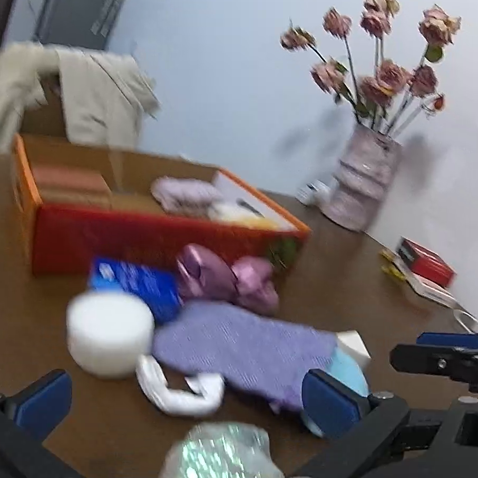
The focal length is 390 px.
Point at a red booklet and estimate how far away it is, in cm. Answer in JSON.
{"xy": [424, 264], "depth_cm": 66.0}
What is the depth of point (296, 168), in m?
1.123
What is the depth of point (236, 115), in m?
1.366
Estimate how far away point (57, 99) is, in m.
1.039
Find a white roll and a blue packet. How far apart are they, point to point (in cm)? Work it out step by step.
White roll: pixel (108, 333), depth ≈ 25.1 cm
Blue packet: pixel (137, 284), depth ≈ 32.8 cm
Difference in the image plane ≈ 3.2 cm
Depth difference = 32.8 - 25.1 = 7.7 cm
Distance = √(difference in the image plane² + depth difference²) = √(3.2² + 7.7²) = 8.3 cm
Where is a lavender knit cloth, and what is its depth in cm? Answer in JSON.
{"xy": [243, 347], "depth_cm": 28.2}
